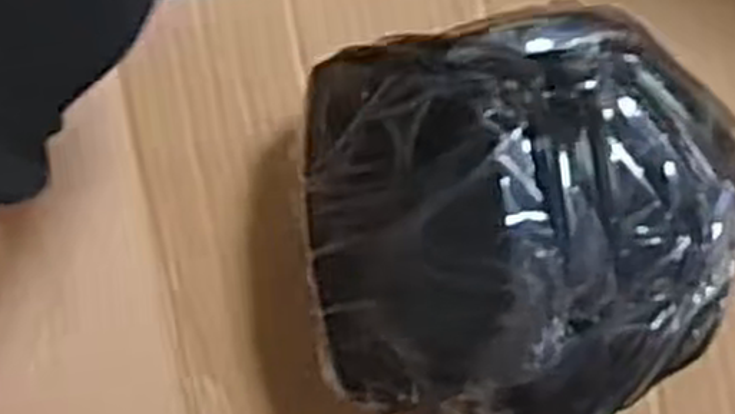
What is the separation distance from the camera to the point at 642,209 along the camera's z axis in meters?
0.342

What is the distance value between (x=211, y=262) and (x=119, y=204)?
4.4cm

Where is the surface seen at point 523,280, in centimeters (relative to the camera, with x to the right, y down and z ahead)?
(4.6, 2.2, 33.5)

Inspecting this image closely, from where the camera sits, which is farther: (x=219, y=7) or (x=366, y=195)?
(x=219, y=7)

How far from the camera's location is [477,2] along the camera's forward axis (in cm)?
43.3

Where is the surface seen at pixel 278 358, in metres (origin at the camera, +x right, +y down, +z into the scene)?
(-0.035, 0.060, 0.452)

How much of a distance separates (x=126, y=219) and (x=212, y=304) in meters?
0.049

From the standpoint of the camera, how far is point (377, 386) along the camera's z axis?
367mm

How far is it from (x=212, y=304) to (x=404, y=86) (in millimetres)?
151

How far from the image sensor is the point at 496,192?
1.104ft

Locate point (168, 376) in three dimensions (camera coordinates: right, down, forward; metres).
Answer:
(-0.080, 0.068, 0.459)

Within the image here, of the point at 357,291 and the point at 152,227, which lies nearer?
the point at 357,291

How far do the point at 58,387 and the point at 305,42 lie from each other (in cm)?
16.7

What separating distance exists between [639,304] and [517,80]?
7.9 centimetres

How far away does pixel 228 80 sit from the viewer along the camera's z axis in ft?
1.485

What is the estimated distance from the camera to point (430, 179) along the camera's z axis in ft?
1.135

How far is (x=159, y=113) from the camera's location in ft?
1.497

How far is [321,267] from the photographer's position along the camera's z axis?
0.371 meters

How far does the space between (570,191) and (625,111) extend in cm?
3.7

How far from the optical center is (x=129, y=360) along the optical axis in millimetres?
458

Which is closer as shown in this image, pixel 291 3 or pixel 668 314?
pixel 668 314
